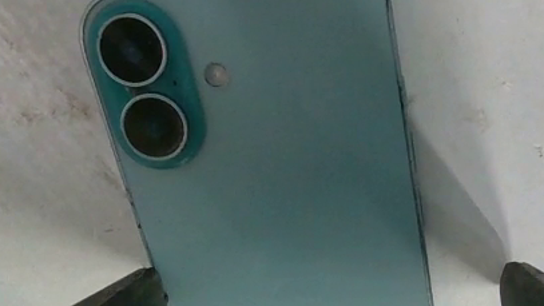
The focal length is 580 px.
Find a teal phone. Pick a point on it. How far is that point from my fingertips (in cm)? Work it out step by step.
Where the fingertips would meet: at (330, 275), depth ≈ 14.9 cm
Teal phone: at (242, 59), depth ≈ 13.0 cm
Ahead = object depth - fingertip depth = 13.0 - 14.9 = -1.9 cm
Right of the fingertips ≈ -2.0 cm
Down from the fingertips ≈ -5.1 cm
Straight-line distance = sqrt(ahead^2 + right^2 + down^2) = sqrt((-1.9)^2 + (-2.0)^2 + (-5.1)^2) = 5.8 cm
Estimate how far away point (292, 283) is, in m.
0.151
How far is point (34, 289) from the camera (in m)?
0.162
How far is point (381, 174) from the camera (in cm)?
13.9
